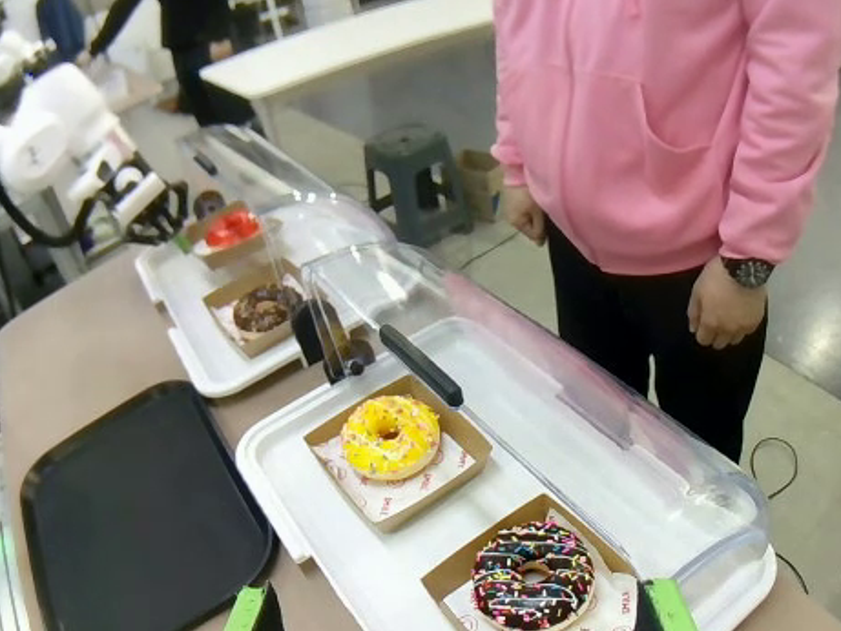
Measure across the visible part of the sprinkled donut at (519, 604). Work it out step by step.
True span ≈ 9.3 cm
Edges: (473, 578), (593, 578)
Span in the image = 593 - 473 = 120 px
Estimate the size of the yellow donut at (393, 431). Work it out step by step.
True span ≈ 9.1 cm
Edges: (342, 438), (438, 438)
Span in the image = 438 - 342 = 96 px
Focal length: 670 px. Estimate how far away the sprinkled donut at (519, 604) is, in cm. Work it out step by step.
Distance = focal length × true span / span in the image = 670 × 9.3 / 120 = 51.9 cm
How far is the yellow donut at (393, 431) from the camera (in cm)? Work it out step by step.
Distance = focal length × true span / span in the image = 670 × 9.1 / 96 = 63.5 cm
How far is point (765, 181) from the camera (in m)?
0.538
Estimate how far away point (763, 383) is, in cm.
179.2
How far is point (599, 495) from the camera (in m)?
0.554
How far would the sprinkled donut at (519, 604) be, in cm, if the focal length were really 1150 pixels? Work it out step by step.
Distance = focal length × true span / span in the image = 1150 × 9.3 / 120 = 89.1 cm
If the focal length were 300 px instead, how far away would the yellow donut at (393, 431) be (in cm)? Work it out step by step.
Distance = focal length × true span / span in the image = 300 × 9.1 / 96 = 28.4 cm
